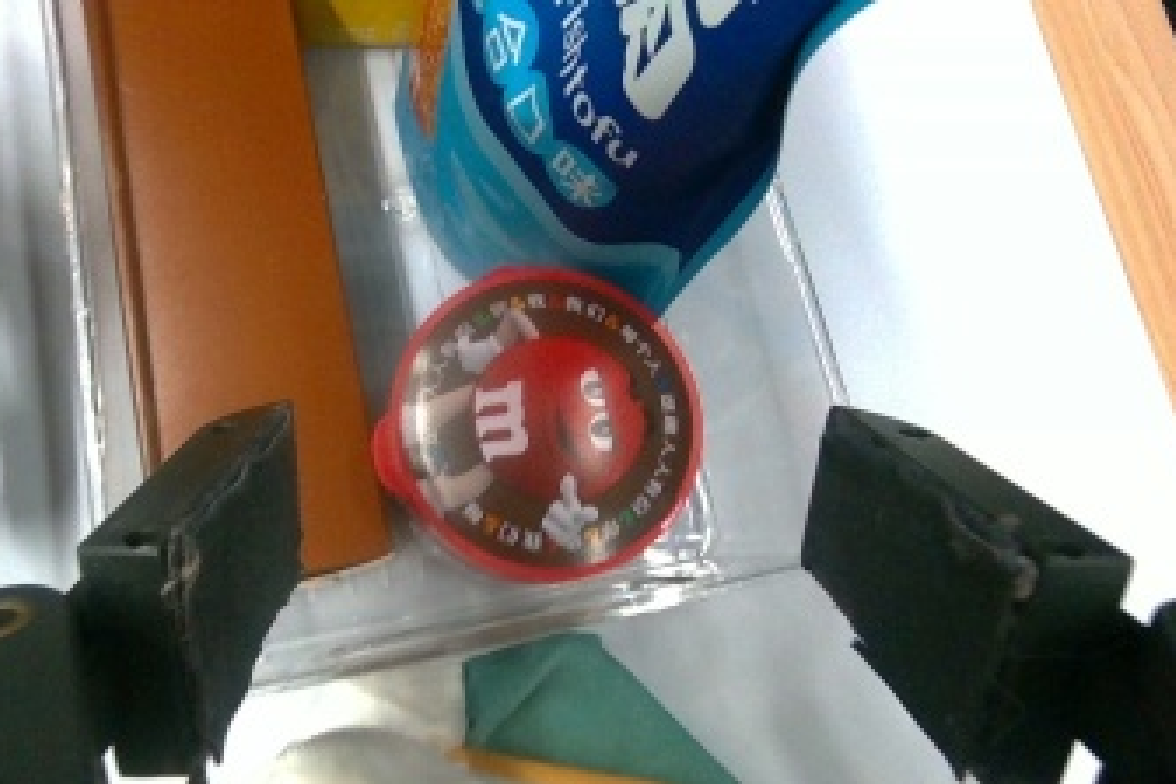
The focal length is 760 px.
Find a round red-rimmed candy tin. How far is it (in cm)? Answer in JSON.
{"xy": [537, 428], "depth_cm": 14.3}
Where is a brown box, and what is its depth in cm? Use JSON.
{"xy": [229, 271], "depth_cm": 16.9}
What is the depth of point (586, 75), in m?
0.12
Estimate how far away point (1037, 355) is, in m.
0.27
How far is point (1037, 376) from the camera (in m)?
0.26
